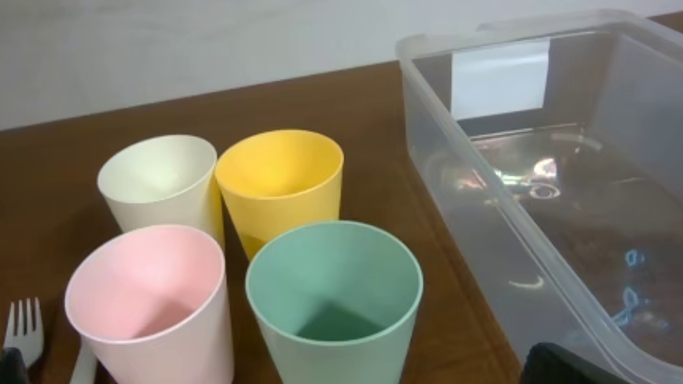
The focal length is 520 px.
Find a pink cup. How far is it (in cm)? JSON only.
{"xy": [148, 291], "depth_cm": 28.4}
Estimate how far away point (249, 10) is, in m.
0.571
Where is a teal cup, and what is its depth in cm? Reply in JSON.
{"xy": [335, 272], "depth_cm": 26.8}
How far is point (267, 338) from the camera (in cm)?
22.3
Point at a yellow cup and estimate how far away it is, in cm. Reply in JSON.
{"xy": [282, 165], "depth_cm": 34.6}
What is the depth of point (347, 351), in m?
0.200
